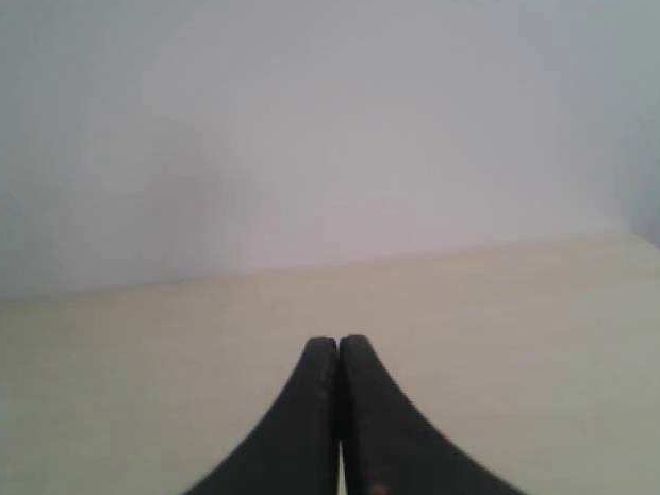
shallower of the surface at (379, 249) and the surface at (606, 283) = the surface at (606, 283)
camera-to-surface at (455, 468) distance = 6.9 centimeters
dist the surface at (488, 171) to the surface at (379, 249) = 17.5 centimeters
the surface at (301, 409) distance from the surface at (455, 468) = 2.6 centimeters
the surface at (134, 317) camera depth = 66.3 centimeters
